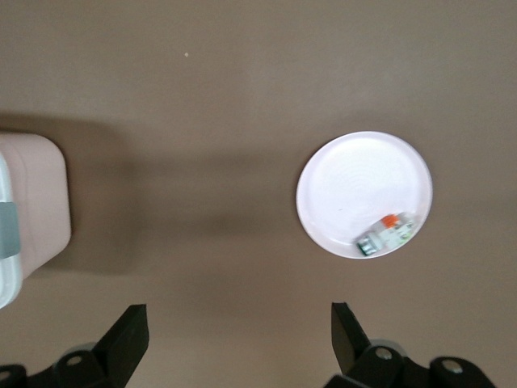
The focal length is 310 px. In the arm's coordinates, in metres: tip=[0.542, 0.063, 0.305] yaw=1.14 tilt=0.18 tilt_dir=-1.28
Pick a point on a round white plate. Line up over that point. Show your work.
Round white plate: pixel (365, 177)
Going straight down, the gripper lands at: (278, 187)
Offset right in the picture ≈ 0.124 m
Offset up in the picture ≈ 0.017 m
Picture right, in the arm's axes = (cos(yaw), sin(yaw)) = (cos(1.14), sin(1.14)) = (0.418, 0.909)
Picture up, in the arm's axes = (-sin(yaw), cos(yaw)) = (-0.909, 0.418)
Move = offset right · picture right + offset up · picture up = 0.124 · (0.418, 0.909) + 0.017 · (-0.909, 0.418) = (0.036, 0.120) m
Target = tip + move = (0.542, 0.063) + (0.036, 0.120) = (0.578, 0.183) m
Length of the move = √(0.036² + 0.120²) = 0.125 m
Lined up before moving (within 0.02 m)? 0.125 ≥ 0.02, so no
